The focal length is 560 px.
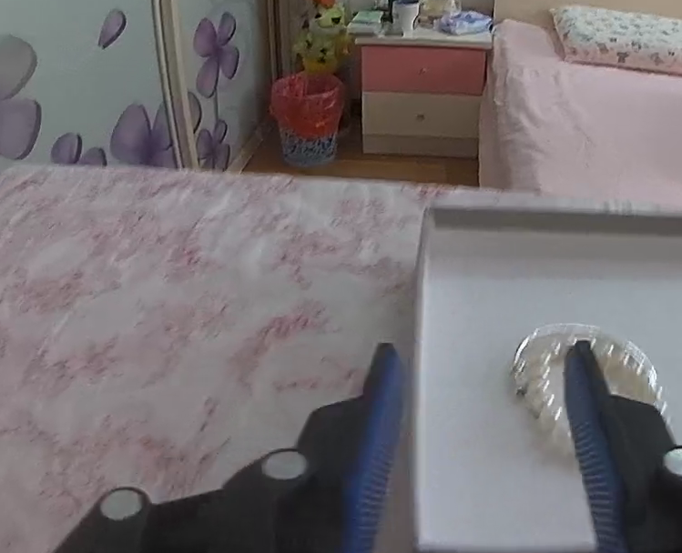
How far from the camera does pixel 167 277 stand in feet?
1.10

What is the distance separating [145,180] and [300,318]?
221 mm

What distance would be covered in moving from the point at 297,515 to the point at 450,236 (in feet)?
0.85

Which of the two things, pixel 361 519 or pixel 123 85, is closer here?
pixel 361 519

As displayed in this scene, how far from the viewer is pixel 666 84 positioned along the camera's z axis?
137.8 cm

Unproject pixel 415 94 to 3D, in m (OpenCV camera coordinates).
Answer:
(0.243, -0.627, 1.847)

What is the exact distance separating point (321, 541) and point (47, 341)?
0.28 m

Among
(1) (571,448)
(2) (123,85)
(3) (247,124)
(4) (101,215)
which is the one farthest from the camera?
(3) (247,124)

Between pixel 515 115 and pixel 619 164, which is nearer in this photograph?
pixel 619 164

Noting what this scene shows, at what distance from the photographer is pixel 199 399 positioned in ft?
0.85

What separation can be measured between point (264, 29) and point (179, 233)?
6.264ft

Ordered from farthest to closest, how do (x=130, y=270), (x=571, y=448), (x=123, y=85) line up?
(x=123, y=85) > (x=130, y=270) > (x=571, y=448)

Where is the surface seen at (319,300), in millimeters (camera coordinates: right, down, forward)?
(-12, 13, 311)

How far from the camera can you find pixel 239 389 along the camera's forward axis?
26.4cm

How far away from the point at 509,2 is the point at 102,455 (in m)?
2.04

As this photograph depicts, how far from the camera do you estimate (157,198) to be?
0.41 meters

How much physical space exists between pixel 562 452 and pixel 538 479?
0.02m

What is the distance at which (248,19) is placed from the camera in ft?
6.14

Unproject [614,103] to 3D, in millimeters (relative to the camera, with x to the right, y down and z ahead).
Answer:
(695, -450, 1273)

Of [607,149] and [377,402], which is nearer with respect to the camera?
[377,402]

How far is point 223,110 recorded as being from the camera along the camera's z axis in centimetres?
180.1

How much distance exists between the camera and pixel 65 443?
24.0 cm

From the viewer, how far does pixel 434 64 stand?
176.8cm
